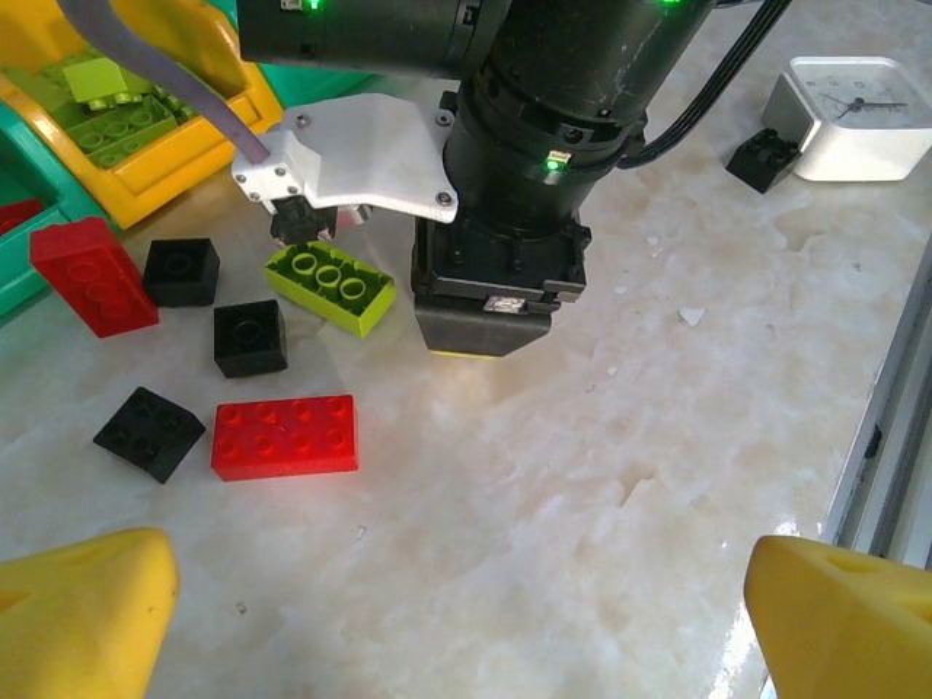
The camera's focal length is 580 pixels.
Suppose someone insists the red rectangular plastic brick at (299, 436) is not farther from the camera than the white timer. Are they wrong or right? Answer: right
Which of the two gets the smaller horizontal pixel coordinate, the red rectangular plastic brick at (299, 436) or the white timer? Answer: the red rectangular plastic brick
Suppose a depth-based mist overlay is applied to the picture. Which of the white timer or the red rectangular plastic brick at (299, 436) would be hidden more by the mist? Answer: the white timer
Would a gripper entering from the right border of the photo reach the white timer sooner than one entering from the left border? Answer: yes
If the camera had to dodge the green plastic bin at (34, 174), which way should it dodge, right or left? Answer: right
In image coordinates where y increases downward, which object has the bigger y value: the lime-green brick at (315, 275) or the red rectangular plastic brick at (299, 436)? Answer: the red rectangular plastic brick
